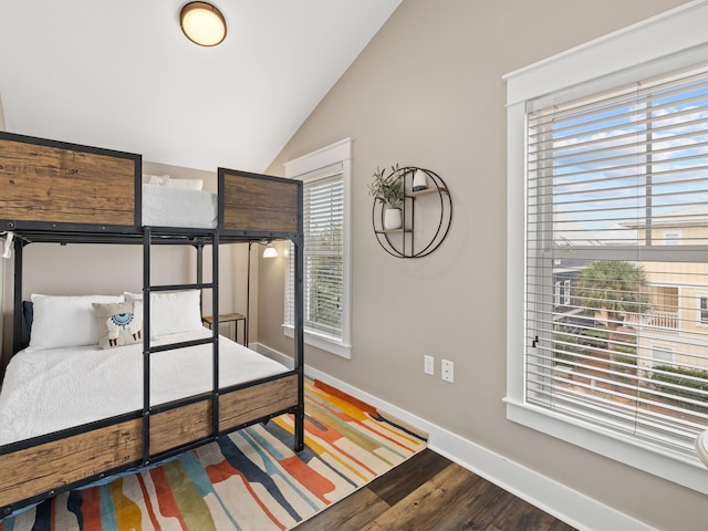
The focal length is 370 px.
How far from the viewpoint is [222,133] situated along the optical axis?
11.0ft

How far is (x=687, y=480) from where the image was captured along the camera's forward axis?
1379 millimetres

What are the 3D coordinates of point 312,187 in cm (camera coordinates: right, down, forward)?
(-39, -73, 342)

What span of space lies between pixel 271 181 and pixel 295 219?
264mm

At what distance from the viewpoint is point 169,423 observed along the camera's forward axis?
174 centimetres

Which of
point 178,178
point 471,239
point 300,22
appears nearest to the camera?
point 471,239

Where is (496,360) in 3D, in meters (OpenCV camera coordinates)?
(0.77, 0.51, 1.97)

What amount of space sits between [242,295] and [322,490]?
2.71 meters

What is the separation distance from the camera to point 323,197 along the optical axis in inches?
129

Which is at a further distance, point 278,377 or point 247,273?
point 247,273

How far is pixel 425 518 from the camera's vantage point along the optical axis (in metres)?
1.71

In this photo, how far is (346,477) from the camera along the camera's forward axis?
199 centimetres

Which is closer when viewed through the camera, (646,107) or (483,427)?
(646,107)

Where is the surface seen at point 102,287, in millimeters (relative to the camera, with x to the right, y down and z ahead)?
(-2258, 194, 3275)

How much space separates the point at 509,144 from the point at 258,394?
75.3 inches

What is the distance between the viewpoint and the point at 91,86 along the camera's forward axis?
2.57m

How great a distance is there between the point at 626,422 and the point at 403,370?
4.14 feet

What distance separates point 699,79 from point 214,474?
283 centimetres

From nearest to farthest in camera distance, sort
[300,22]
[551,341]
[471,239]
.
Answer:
[551,341] → [471,239] → [300,22]

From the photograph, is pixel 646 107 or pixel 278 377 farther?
pixel 278 377

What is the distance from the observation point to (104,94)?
2.65 meters

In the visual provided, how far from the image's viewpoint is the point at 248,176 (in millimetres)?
1969

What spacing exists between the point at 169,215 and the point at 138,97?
162 centimetres
